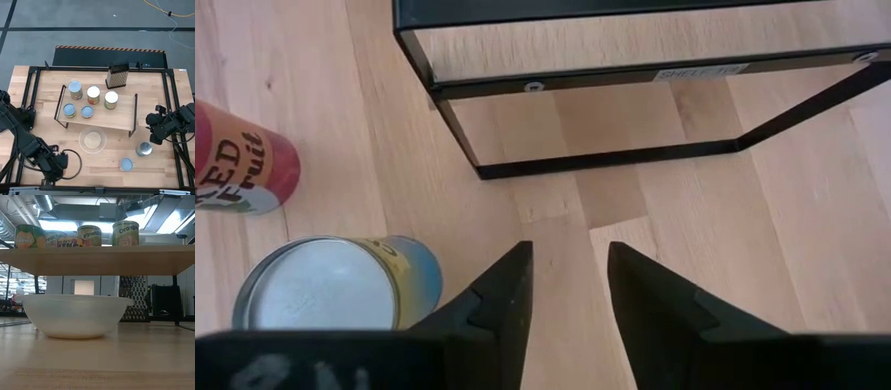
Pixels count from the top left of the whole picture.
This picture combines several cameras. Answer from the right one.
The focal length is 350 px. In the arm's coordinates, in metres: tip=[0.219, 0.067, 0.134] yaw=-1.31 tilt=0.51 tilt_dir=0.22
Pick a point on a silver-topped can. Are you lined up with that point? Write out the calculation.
Silver-topped can: pixel (321, 286)
Going straight down, the gripper lands at: (552, 250)
Gap right in the image ≈ -0.106 m
Gap up in the image ≈ -0.015 m
Image right, in the arm's axes = (cos(yaw), sin(yaw)) = (cos(-1.31), sin(-1.31)) = (0.258, -0.966)
Image up, in the arm's axes = (-sin(yaw), cos(yaw)) = (0.966, 0.258)
Move = gap right · image right + gap up · image up = -0.106 · (0.258, -0.966) + (-0.015) · (0.966, 0.258) = (-0.042, 0.099) m
Goal = tip + move = (0.219, 0.067) + (-0.042, 0.099) = (0.177, 0.166) m
Distance to move = √((-0.042)² + 0.099²) = 0.108 m
Lined up (within 0.02 m)? 0.108 ≥ 0.02, so no
